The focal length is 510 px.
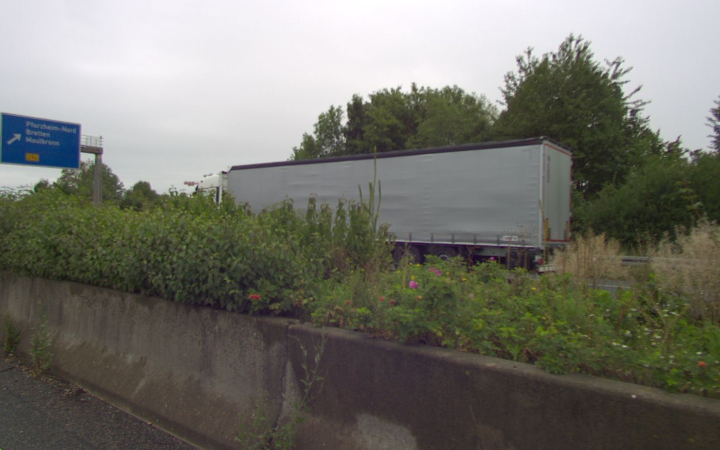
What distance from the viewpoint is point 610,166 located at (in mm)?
13311

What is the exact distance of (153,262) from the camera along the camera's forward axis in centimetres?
404

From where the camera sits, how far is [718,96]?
26778 millimetres

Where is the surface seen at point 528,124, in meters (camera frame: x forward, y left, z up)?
(26.69, -8.56, 5.01)

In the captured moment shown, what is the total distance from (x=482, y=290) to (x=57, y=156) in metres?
45.0

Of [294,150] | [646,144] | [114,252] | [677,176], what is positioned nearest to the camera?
[114,252]

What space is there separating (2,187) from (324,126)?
3509cm

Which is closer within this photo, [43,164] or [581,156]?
[581,156]

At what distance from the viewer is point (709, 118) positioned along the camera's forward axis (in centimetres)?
2765

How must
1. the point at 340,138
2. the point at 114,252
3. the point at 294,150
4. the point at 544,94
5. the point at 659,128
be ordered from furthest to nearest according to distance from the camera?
the point at 294,150, the point at 340,138, the point at 659,128, the point at 544,94, the point at 114,252

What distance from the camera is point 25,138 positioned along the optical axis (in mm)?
42778

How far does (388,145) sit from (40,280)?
31.6m

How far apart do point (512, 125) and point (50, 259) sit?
26987mm

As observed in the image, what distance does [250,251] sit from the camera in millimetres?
3251

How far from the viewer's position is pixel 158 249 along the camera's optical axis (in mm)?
4161

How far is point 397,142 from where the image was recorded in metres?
36.7

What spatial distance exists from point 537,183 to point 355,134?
2715 centimetres

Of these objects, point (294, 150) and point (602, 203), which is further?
point (294, 150)

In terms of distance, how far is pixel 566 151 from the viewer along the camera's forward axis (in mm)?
13824

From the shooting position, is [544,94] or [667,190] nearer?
[667,190]

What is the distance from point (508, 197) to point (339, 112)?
29401 mm

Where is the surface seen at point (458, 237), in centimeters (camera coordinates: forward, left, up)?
(1556, -291, -35)

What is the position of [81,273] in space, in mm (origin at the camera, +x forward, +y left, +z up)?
(4669, 2627, -442)
